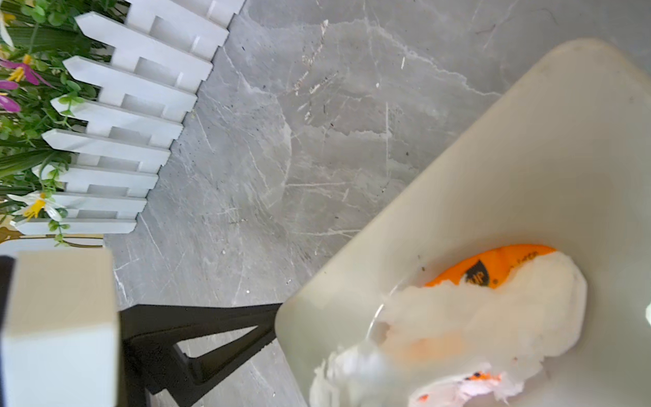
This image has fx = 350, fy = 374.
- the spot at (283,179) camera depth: 309 millimeters
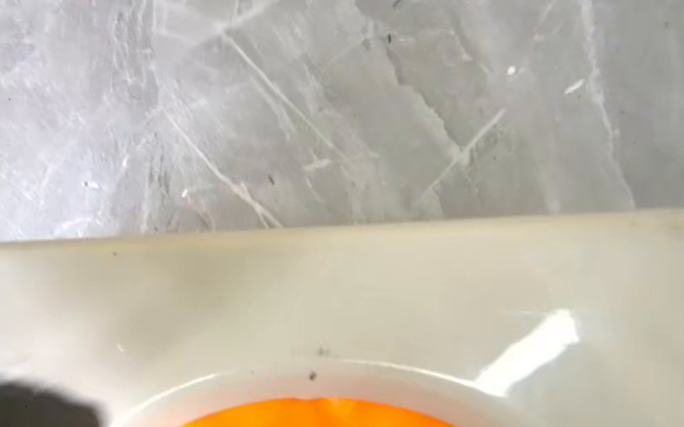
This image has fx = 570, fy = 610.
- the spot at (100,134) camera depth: 220 millimeters
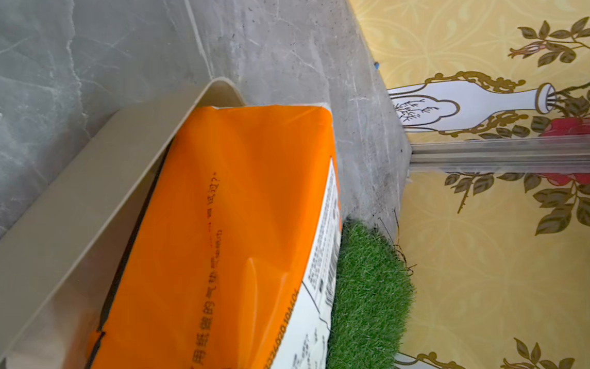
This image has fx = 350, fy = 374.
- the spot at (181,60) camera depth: 250 millimeters
